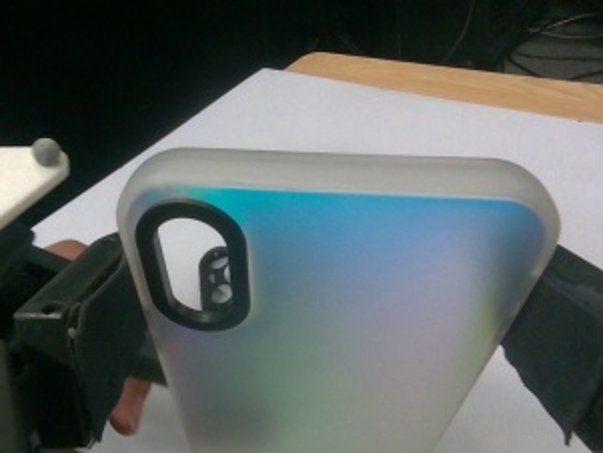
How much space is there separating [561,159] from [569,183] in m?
0.03

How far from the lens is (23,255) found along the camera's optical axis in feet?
0.47

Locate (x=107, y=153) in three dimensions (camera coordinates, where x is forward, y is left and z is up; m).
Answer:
(1.021, 0.469, 0.177)

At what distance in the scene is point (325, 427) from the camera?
0.10 m

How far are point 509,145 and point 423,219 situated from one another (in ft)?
1.17

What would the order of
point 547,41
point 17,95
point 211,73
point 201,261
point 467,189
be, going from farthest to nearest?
point 547,41 → point 211,73 → point 17,95 → point 201,261 → point 467,189

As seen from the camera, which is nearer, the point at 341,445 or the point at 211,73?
the point at 341,445

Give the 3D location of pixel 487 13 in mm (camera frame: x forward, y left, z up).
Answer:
(1450, -602, 693)

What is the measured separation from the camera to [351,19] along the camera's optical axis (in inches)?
59.64

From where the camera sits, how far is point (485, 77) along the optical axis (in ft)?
1.65

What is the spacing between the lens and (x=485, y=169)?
0.219ft

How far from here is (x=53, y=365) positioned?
64mm

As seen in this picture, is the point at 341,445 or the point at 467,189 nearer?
the point at 467,189

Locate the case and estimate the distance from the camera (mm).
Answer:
(351,321), 79 mm

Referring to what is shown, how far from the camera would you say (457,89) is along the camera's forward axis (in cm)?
49.7

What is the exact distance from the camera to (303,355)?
0.08 meters

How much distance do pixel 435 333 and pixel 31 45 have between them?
101.1 cm

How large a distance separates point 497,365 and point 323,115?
12.76 inches
